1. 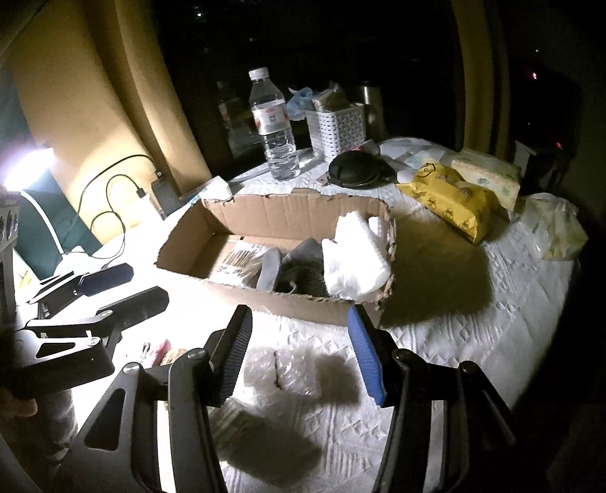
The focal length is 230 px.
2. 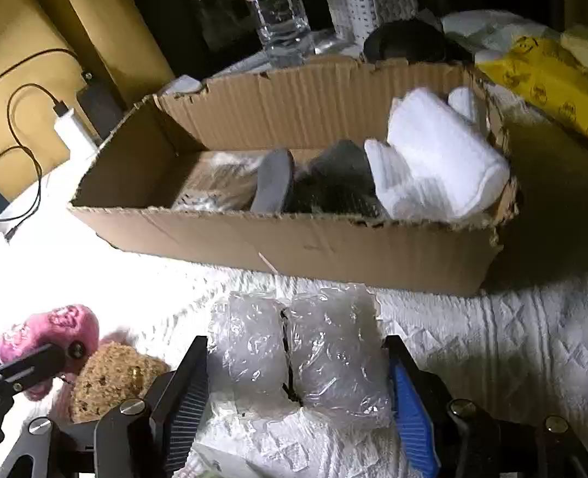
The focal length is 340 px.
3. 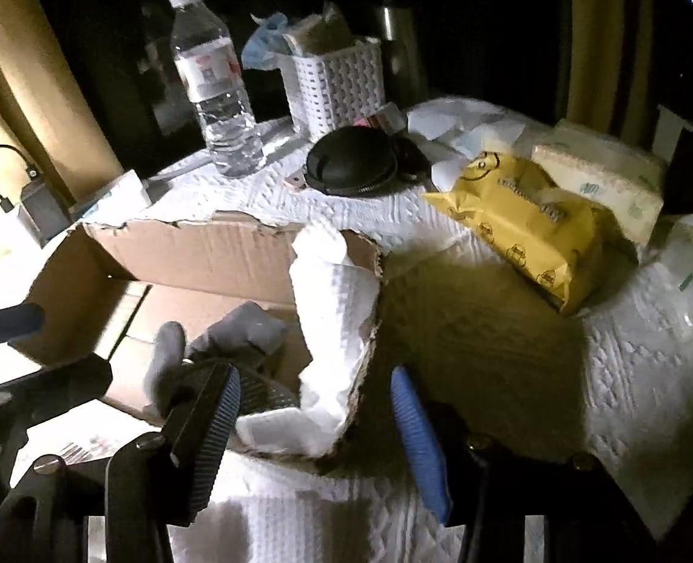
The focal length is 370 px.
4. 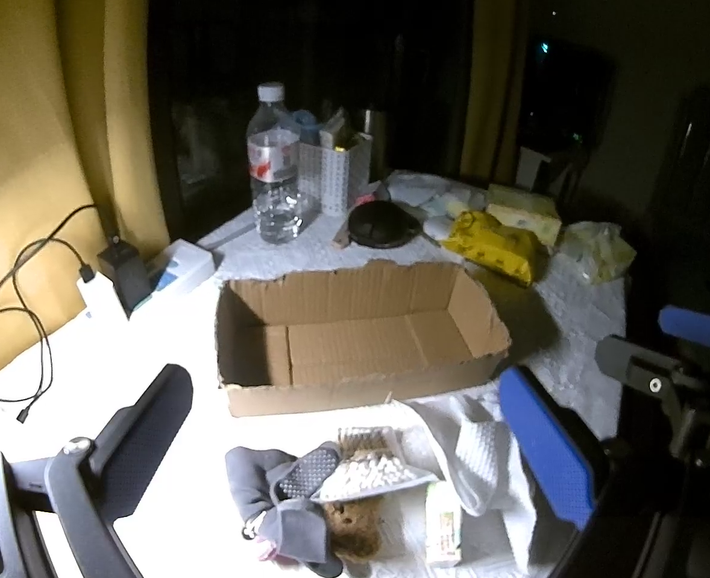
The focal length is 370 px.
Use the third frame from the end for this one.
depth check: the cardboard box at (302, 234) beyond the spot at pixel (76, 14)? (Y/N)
N.
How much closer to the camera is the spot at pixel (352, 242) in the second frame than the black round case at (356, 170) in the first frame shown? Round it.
22 centimetres.
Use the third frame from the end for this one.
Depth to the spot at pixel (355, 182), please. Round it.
About 19 centimetres.
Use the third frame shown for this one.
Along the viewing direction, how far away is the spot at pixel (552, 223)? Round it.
About 23 centimetres.
